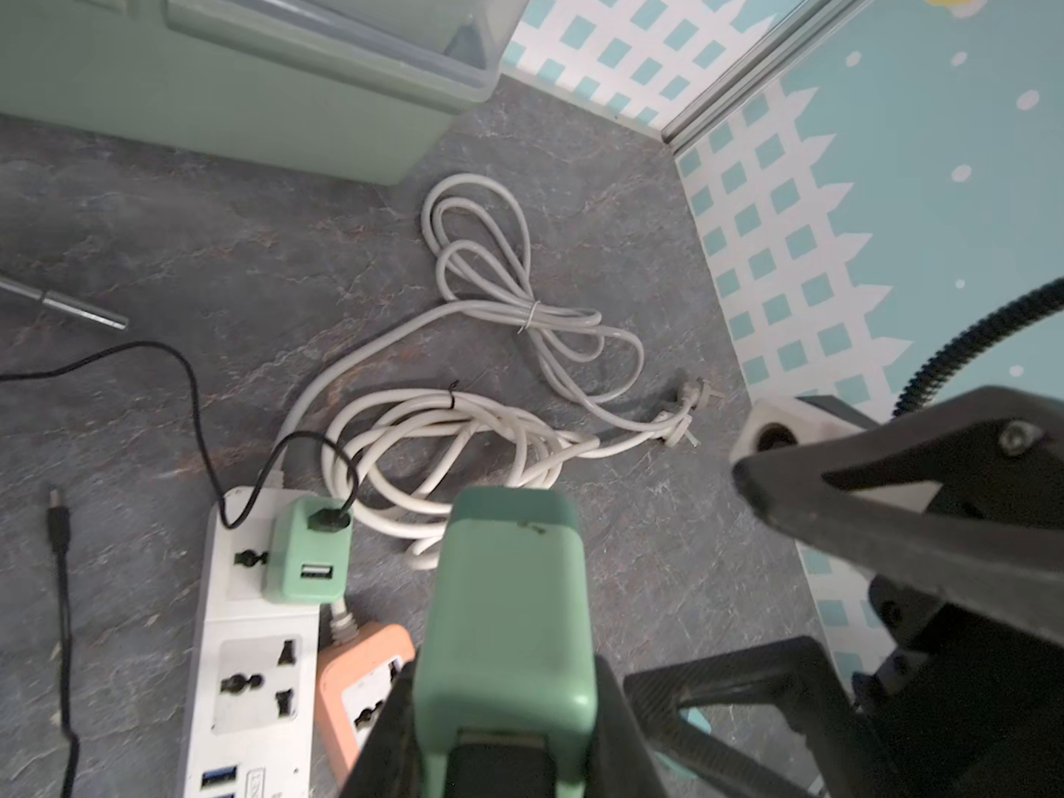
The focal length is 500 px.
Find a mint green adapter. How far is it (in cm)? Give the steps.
Pixel: (507, 651)
Opposite edges: (417, 658), (593, 669)
Apparent span = √((593 − 417)² + (669 − 658)²) = 176 px
Real span ≈ 2.5 cm
Distance = focal length × real span ÷ apparent span = 500 × 2.5 ÷ 176 = 7.1 cm
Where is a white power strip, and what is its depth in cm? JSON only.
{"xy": [255, 639], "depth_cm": 22.2}
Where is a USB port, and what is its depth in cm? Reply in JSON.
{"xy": [226, 774], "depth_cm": 20.3}
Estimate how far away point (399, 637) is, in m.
0.26
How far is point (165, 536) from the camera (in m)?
0.24
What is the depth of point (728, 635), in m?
0.47
